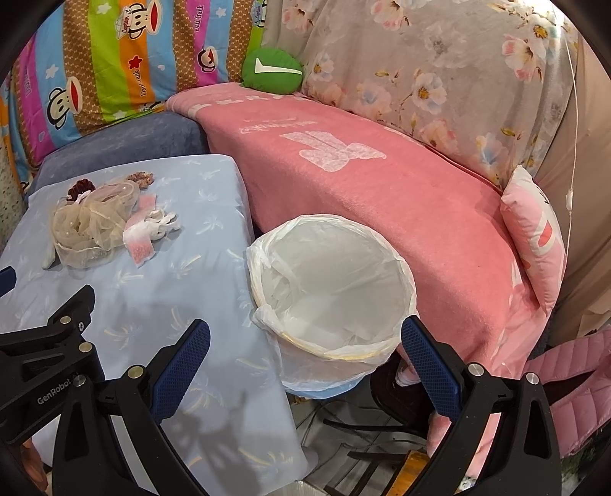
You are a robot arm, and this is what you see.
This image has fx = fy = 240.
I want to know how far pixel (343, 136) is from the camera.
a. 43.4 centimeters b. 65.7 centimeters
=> b
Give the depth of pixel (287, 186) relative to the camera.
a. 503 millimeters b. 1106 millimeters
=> a
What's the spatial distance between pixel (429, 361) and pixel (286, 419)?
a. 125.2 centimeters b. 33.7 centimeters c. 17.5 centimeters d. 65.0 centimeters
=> c
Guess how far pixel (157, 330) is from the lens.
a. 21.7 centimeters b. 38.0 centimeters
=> a
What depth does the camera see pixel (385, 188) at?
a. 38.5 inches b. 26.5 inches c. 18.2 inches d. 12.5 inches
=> c
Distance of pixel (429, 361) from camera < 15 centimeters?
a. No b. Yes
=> b
